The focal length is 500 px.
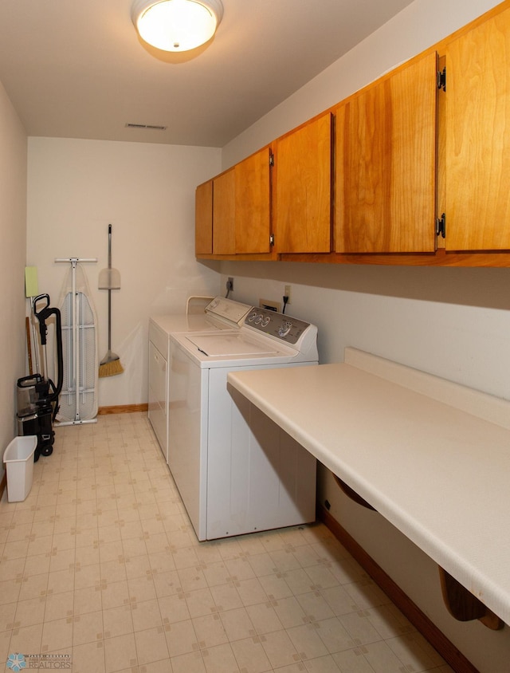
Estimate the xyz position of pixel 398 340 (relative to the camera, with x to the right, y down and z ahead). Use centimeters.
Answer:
(60, 2, 209)

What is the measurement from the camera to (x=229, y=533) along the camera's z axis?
2.52m

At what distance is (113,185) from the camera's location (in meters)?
4.24

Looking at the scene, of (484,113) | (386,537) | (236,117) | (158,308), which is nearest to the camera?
(484,113)

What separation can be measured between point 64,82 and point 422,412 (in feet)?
8.53

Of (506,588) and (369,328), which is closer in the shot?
(506,588)

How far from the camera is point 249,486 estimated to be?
8.27 feet

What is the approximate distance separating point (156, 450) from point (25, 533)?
1226mm

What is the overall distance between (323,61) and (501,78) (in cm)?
155

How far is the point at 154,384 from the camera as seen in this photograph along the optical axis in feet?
12.8

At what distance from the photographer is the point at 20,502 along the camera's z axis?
2.83 metres

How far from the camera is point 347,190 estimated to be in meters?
1.81

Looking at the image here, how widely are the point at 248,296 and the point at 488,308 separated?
2.43m

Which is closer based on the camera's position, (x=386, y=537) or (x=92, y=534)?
(x=386, y=537)

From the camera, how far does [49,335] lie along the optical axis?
417cm

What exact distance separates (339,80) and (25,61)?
5.18 feet

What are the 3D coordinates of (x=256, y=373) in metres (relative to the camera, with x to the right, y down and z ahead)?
(0.01, 0.17, 2.23)

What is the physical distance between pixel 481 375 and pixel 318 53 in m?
1.71

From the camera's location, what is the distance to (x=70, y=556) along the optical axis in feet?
7.71

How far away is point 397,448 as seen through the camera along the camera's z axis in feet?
4.49

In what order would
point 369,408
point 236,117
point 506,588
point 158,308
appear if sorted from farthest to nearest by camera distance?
point 158,308
point 236,117
point 369,408
point 506,588

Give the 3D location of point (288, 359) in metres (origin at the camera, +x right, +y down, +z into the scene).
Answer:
(0.17, 0.11, 2.51)

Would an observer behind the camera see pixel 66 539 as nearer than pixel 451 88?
No
